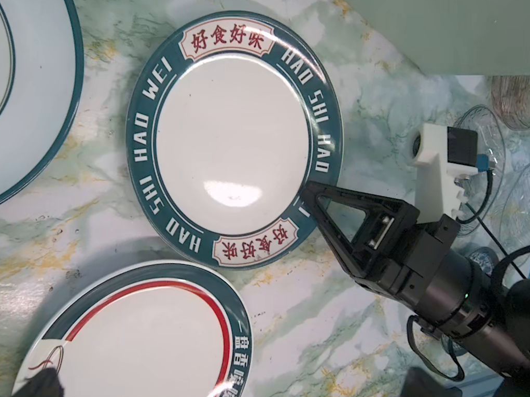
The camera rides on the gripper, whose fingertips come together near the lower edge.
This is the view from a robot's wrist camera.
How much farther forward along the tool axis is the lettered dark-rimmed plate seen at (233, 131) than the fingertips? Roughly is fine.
about 21 centimeters
